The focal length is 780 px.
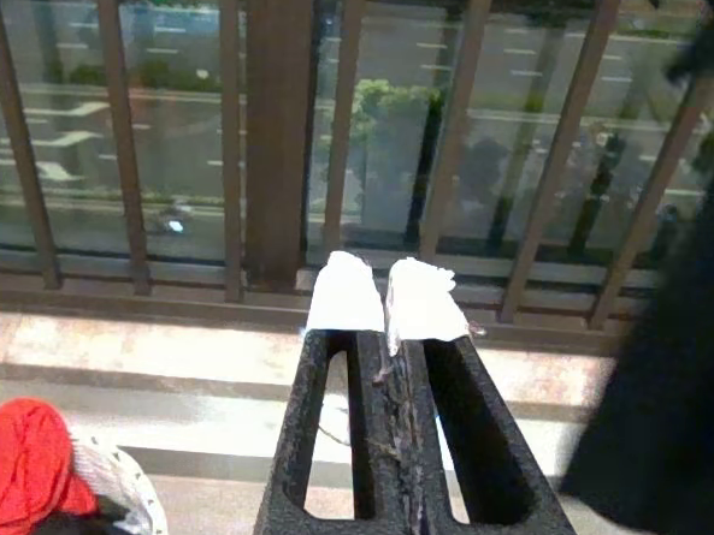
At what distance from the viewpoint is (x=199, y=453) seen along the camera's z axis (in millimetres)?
1216

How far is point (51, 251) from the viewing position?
109.9cm

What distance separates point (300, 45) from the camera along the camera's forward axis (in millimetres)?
863

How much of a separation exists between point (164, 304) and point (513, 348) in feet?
1.648

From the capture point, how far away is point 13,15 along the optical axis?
0.884 meters

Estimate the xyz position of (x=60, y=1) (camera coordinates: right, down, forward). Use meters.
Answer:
(-0.331, -0.296, 0.872)

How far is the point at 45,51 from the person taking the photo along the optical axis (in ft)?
3.001

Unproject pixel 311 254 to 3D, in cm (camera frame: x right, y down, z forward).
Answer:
(-6.5, -1.7, 110.6)

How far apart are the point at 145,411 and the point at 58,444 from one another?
0.306 m

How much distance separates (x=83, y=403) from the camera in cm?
116.3

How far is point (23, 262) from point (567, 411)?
80.1 cm

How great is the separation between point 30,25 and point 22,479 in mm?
514

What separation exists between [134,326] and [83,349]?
3.02 inches

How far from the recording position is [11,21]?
88.9 centimetres

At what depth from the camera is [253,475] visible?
1.234 meters

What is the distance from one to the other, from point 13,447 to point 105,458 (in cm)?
10.4

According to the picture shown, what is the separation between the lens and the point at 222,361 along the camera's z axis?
1.082 metres

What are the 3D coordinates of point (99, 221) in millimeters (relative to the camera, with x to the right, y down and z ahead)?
(-364, -64, 1092)
